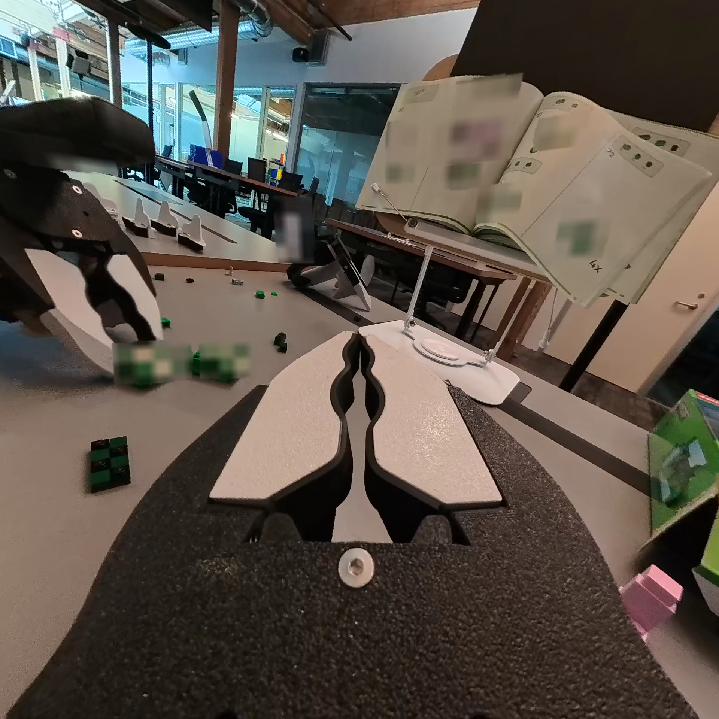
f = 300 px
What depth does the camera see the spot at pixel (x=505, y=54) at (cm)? Somewhere near 36.7 centimetres.
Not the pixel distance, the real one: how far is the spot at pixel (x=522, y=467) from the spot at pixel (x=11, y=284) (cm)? 30.0 centimetres
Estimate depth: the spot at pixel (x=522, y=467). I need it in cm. 7.0 centimetres.
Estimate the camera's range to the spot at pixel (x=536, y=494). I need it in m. Close to 0.065 metres.
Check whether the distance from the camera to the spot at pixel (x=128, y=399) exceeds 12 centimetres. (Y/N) Y
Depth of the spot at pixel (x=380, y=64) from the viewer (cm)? It's roughly 398.8 centimetres from the lens.
